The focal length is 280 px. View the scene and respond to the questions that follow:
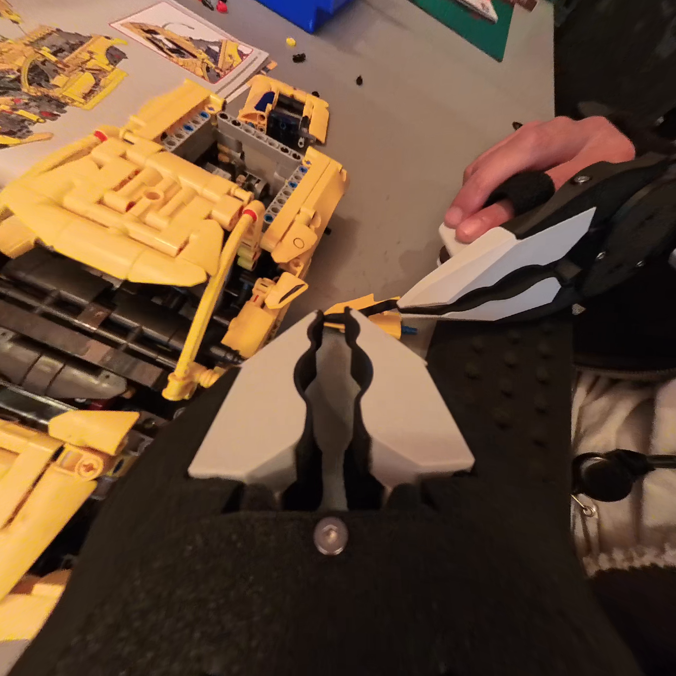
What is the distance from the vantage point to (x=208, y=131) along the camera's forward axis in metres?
0.17

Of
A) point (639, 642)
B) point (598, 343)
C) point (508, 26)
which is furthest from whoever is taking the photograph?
point (508, 26)

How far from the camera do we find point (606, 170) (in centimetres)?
12.9

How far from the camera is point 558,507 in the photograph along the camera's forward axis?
15.5cm

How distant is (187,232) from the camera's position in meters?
0.11

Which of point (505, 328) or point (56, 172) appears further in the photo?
point (505, 328)

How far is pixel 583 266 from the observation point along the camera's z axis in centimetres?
16.5

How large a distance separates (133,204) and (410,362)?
11.9cm

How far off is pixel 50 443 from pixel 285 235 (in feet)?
0.41

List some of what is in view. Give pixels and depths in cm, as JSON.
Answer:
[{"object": "grey table", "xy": [420, 146], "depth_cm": 30.8}, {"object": "large yellow brick-built car model", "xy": [153, 205], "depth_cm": 10.8}, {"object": "printed instruction booklet", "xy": [190, 43], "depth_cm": 25.5}]

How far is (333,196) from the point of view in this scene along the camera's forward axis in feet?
0.58

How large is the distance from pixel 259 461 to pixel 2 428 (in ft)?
0.30

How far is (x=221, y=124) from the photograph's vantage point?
0.17 m

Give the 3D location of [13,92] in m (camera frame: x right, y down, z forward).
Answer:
(-0.196, -0.148, 0.171)

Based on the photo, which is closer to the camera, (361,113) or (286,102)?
(286,102)

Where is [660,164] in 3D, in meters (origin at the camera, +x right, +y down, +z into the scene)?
(0.148, -0.079, 0.130)

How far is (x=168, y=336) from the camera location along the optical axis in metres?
0.12

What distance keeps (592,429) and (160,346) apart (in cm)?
29.4
